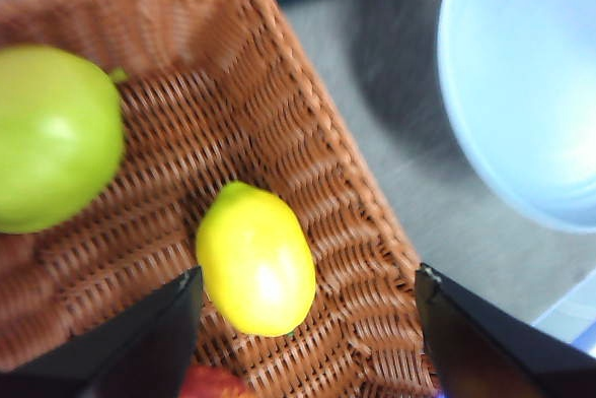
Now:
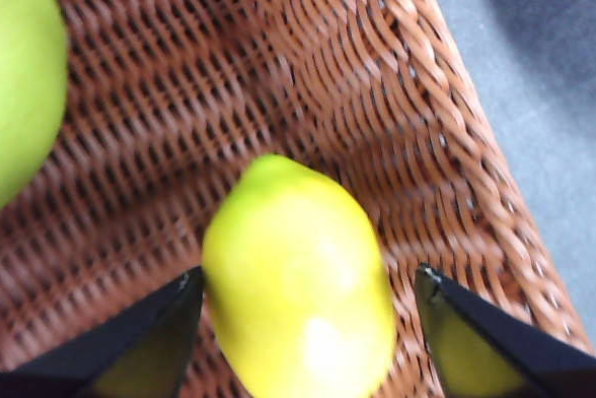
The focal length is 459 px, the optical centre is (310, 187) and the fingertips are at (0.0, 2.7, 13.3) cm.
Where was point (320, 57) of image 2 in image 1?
[268, 130]
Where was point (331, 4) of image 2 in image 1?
[273, 101]
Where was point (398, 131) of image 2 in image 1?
[316, 169]
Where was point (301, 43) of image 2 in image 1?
[256, 123]
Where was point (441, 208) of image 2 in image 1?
[343, 212]
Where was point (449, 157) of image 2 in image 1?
[344, 180]
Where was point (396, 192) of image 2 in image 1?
[317, 205]
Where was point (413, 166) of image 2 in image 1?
[325, 188]
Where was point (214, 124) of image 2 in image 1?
[203, 171]
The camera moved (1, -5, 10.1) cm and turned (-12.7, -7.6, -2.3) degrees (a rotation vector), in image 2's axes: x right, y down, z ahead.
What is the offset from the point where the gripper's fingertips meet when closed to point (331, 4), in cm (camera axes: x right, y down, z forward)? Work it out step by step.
In image 1: (273, 101)
Lens distortion: small, but there's too little parallax to triangulate reliably
Depth ≈ 15.4 cm
Right of the camera = (x - centre x) · depth / focal length = (331 - 310) · 15.4 / 459 = 0.7 cm
Down from the camera = (y - centre y) · depth / focal length = (4 - 187) · 15.4 / 459 = -6.1 cm
Offset = (right, down, depth) - fingertips = (0.7, -6.1, 15.4) - (0.0, 2.7, 13.3) = (0.7, -8.8, 2.1) cm
Is that point where the fingertips would close? no
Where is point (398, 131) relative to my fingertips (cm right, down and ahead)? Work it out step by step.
In image 1: (316, 169)
Lens distortion: small
Corrected for the turn = (316, 169) rotated by (12.7, 7.6, 2.3) degrees = (382, 65)
Shift in y = 65 - 131 = -66 px
Pixels from centre = 65 - 187 = -122 px
Depth = (focal length · move down - pixels from centre · move ahead) / shift = (459 · (-5) - (-122) · 10.1) / (-66) = (-2295 - (-1232.2)) / (-66) = -1062.8 / (-66) = 16.1 cm
Right of the camera = (x - centre x) · depth / focal length = (398 - 310) · 16.1 / 459 = 3.1 cm
Down from the camera = (y - centre y) · depth / focal length = (131 - 187) · 16.1 / 459 = -2.0 cm
Offset = (right, down, depth) - fingertips = (3.1, -2.0, 16.1) - (0.0, 2.7, 13.3) = (3.1, -4.7, 2.8) cm
Is that point where the fingertips would close? no
